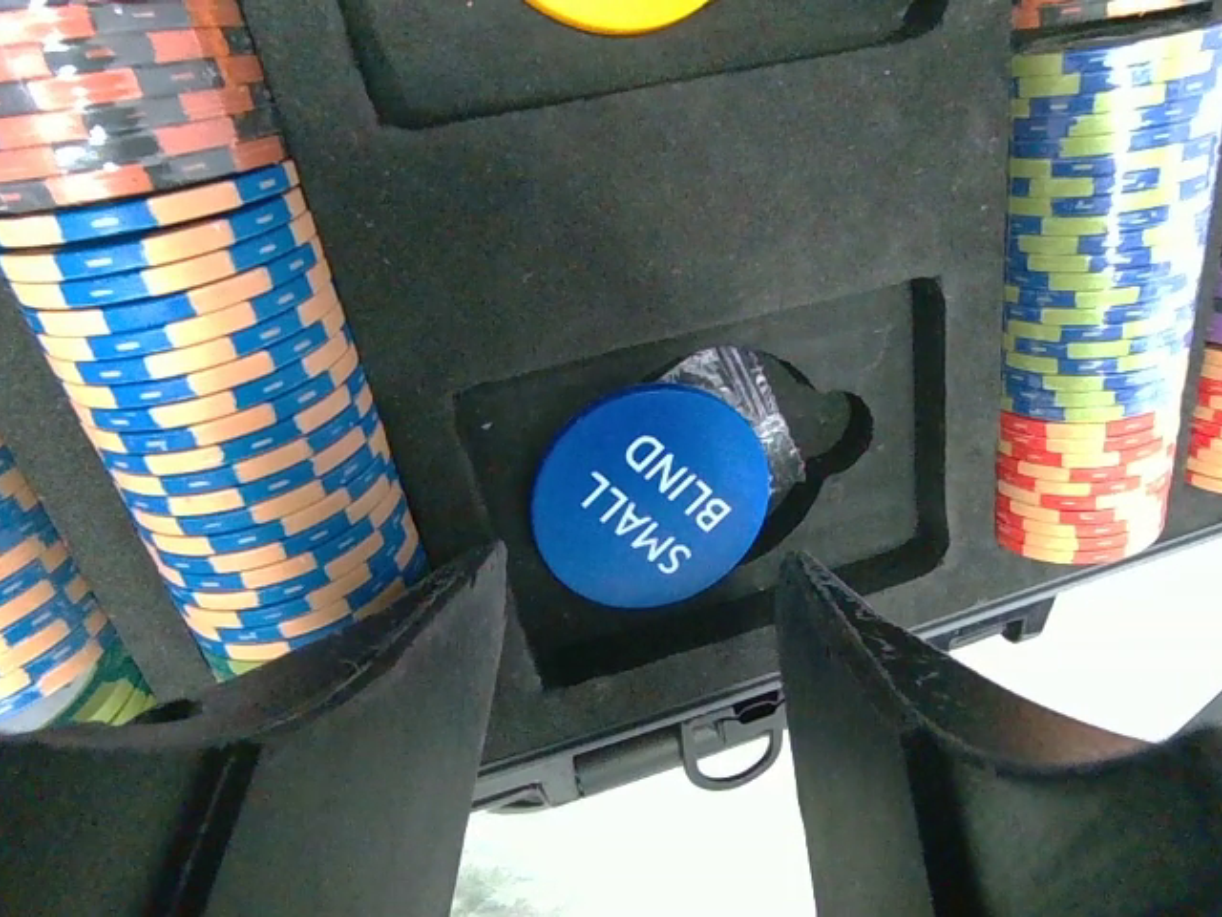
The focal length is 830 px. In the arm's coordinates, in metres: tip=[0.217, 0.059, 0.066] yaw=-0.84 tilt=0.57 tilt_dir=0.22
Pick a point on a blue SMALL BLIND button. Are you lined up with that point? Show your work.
Blue SMALL BLIND button: at (652, 493)
Spot straight below the gripper: (620, 525)
Offset right in the image ≈ 0.006 m
Offset up in the image ≈ 0.007 m
Image right, in the arm's axes = (cos(yaw), sin(yaw)) = (cos(-0.84), sin(-0.84)) = (0.667, -0.745)
Image up, in the arm's axes = (-sin(yaw), cos(yaw)) = (0.745, 0.667)
Move = offset right · image right + offset up · image up = 0.006 · (0.667, -0.745) + 0.007 · (0.745, 0.667) = (0.009, 0.000) m
Goal = tip + move = (0.217, 0.059) + (0.009, 0.000) = (0.226, 0.059) m
Length of the move = √(0.009² + 0.000²) = 0.009 m
Lined up (within 0.02 m)? 0.009 < 0.02, so yes
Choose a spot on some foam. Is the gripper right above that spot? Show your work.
Foam: at (629, 232)
Spot straight below the gripper: (620, 525)
Offset right in the image ≈ -0.001 m
Offset up in the image ≈ 0.057 m
Image right, in the arm's axes = (cos(yaw), sin(yaw)) = (cos(-0.84), sin(-0.84)) = (0.667, -0.745)
Image up, in the arm's axes = (-sin(yaw), cos(yaw)) = (0.745, 0.667)
Move = offset right · image right + offset up · image up = -0.001 · (0.667, -0.745) + 0.057 · (0.745, 0.667) = (0.042, 0.039) m
Goal = tip + move = (0.217, 0.059) + (0.042, 0.039) = (0.259, 0.098) m
Length of the move = √(0.042² + 0.039²) = 0.057 m
Lined up (within 0.02 m)? 0.057 ≥ 0.02, so no
